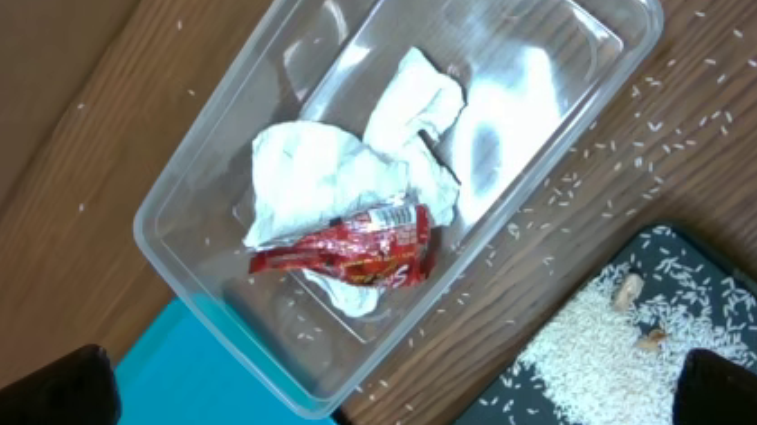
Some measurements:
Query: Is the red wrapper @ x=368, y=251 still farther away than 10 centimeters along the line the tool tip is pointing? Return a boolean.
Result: True
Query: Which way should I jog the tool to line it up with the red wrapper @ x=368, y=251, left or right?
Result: left
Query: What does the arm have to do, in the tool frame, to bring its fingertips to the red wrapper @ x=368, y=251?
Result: Left by 1.9 centimeters; down by 15.6 centimeters; forward by 27.9 centimeters
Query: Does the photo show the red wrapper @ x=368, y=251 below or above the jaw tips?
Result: Above
